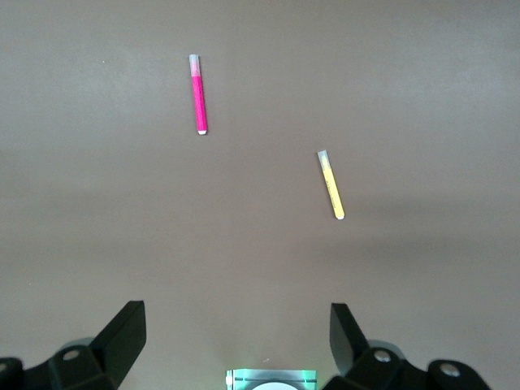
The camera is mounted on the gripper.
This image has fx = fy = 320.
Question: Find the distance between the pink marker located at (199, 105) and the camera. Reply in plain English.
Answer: In this image, the depth of the pink marker located at (199, 105) is roughly 55.5 cm.

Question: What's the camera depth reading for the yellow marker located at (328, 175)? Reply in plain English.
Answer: The yellow marker located at (328, 175) is at a depth of 57.8 cm.

